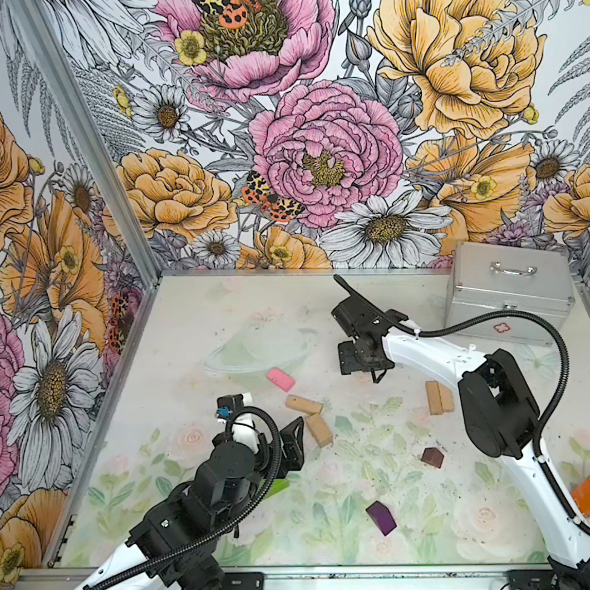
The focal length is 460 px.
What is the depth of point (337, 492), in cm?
86.7
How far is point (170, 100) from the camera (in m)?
0.92
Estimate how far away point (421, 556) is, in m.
0.80
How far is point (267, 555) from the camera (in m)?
0.80
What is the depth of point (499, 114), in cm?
95.1
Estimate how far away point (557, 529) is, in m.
0.65
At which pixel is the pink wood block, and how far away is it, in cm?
(284, 381), 101.4 cm
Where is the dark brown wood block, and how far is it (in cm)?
(431, 456), 89.8 cm
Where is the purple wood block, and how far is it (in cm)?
(381, 515), 83.0 cm
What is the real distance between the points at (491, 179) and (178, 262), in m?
0.84
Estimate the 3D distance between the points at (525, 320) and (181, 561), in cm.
53.0
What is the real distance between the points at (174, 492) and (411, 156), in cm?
80.7
